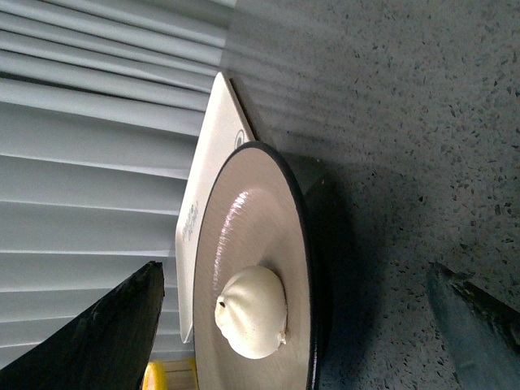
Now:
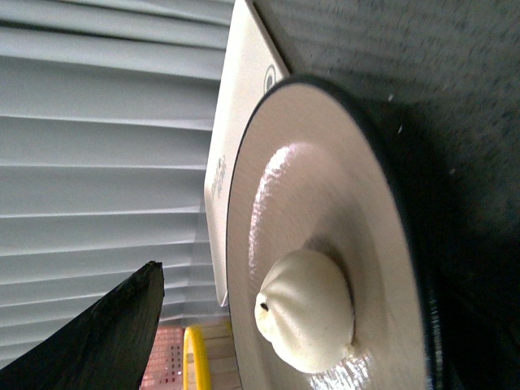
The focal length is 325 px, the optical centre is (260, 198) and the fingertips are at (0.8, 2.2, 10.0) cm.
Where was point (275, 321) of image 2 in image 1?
[230, 314]
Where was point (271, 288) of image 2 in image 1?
[228, 291]
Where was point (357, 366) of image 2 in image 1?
[287, 347]
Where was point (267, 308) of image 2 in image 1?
[224, 305]
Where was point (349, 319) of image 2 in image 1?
[283, 313]
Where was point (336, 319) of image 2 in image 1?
[273, 311]
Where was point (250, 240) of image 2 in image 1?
[215, 268]
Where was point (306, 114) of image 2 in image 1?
[259, 168]
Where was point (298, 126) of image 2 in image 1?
[254, 176]
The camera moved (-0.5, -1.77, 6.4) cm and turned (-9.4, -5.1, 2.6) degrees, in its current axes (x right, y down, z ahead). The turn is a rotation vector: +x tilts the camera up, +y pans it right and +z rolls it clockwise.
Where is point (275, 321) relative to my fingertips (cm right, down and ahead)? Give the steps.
Match in image 1: (230, 314)
Lens distortion: small
Corrected for the turn = (230, 314) rotated by (9.4, 5.1, -2.6) degrees = (264, 257)
Disparity in y = 257 - 321 = -64 px
Pixels from centre = 257 - 198 = 59 px
Depth = (focal length × move down - pixels from centre × move ahead) / disparity = (325 × (-1.77) - 59 × 6.4) / (-64) = (-575.25 - 377.6) / (-64) = -952.85 / (-64) = 14.9 cm
Right of the camera = (x - centre x) × depth / focal length = (275 - 260) × 14.9 / 325 = 0.7 cm
Down from the camera = (y - centre y) × depth / focal length = (321 - 198) × 14.9 / 325 = 5.6 cm
Offset = (right, down, depth) - fingertips = (0.7, 5.6, 14.9) - (0.8, 2.2, 10.0) = (-0.1, 3.4, 4.9) cm
Between the fingers? no
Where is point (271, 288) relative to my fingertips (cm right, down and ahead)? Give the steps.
Match in image 1: (228, 291)
Lens distortion: small
Corrected for the turn = (228, 291) rotated by (9.4, 5.1, -2.6) degrees = (261, 236)
Disparity in y = 236 - 288 = -52 px
Pixels from centre = 236 - 198 = 38 px
Depth = (focal length × move down - pixels from centre × move ahead) / disparity = (325 × (-1.77) - 38 × 6.4) / (-52) = (-575.25 - 243.2) / (-52) = -818.45 / (-52) = 15.7 cm
Right of the camera = (x - centre x) × depth / focal length = (271 - 260) × 15.7 / 325 = 0.5 cm
Down from the camera = (y - centre y) × depth / focal length = (288 - 198) × 15.7 / 325 = 4.3 cm
Offset = (right, down, depth) - fingertips = (0.5, 4.3, 15.7) - (0.8, 2.2, 10.0) = (-0.3, 2.1, 5.7) cm
Between the fingers? no
